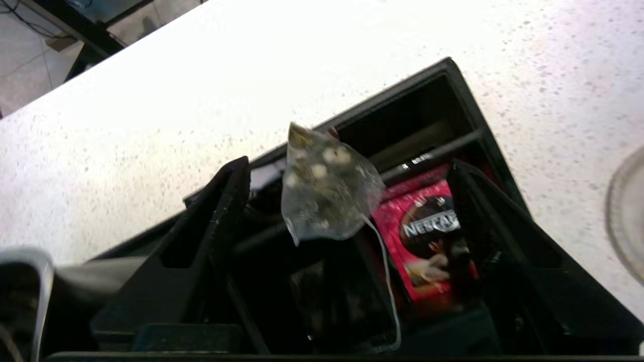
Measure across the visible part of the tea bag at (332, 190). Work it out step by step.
Physical size: about 4.6 cm
Opposite edges: (326, 238), (339, 140)
Size in pixels = sqrt((339 - 326)^2 + (238 - 140)^2) = 99 px
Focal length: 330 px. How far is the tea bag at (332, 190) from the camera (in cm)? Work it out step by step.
Distance = focal length * physical size / size in pixels = 330 * 4.6 / 99 = 15.3 cm
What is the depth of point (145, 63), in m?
0.317
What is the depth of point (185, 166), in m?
0.294
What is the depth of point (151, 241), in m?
0.274
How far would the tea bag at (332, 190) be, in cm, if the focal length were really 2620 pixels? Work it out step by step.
Distance = focal length * physical size / size in pixels = 2620 * 4.6 / 99 = 121.7 cm
